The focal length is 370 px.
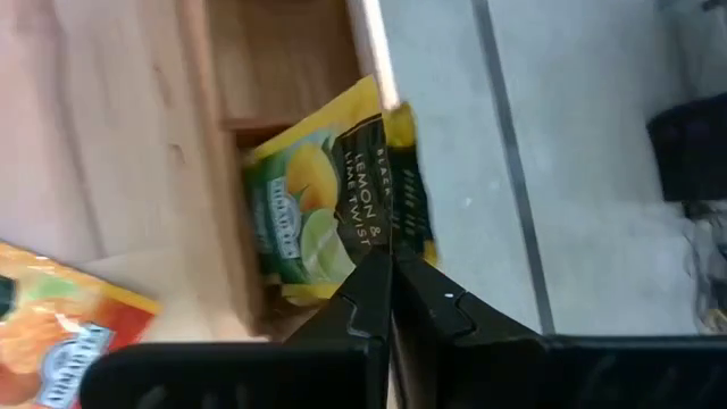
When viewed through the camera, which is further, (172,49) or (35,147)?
(172,49)

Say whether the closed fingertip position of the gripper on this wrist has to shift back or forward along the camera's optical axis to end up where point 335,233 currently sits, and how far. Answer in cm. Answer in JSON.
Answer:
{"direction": "forward", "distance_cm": 2.6}

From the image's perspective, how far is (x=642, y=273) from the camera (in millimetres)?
1808

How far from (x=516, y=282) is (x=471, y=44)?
935 millimetres

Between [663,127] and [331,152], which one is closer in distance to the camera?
[331,152]

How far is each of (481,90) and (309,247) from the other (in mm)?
1446

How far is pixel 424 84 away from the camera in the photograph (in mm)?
1312

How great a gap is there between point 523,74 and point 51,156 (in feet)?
5.539

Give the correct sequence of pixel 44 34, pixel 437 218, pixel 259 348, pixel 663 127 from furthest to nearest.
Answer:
pixel 663 127 → pixel 437 218 → pixel 44 34 → pixel 259 348

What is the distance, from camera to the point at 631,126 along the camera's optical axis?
1.874 metres

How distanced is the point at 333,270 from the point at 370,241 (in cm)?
2.2

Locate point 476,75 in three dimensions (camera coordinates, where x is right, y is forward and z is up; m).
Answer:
(0.443, 1.429, 0.488)

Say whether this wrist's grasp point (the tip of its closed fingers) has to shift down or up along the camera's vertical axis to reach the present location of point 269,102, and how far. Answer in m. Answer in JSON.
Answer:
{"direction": "up", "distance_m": 0.070}

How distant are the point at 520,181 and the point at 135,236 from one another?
1.513 metres

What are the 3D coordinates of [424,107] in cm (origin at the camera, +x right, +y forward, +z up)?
(21.9, 130.3, 33.1)

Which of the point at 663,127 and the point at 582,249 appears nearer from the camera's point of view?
the point at 582,249

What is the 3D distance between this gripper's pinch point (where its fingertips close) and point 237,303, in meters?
0.107

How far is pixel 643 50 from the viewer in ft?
6.534

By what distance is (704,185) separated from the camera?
70.30 inches

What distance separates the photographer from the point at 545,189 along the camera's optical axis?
1.548m

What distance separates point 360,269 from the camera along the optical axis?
8.7cm

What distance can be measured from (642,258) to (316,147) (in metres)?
2.215

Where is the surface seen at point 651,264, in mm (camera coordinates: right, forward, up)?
(1463, 1849, -317)

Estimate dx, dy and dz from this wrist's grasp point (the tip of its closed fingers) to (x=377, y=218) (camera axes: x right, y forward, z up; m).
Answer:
(-0.005, 0.014, 0.013)

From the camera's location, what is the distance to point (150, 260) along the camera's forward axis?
168mm

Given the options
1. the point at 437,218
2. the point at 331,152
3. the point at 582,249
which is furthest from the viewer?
the point at 582,249

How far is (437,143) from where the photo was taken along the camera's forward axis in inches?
51.74
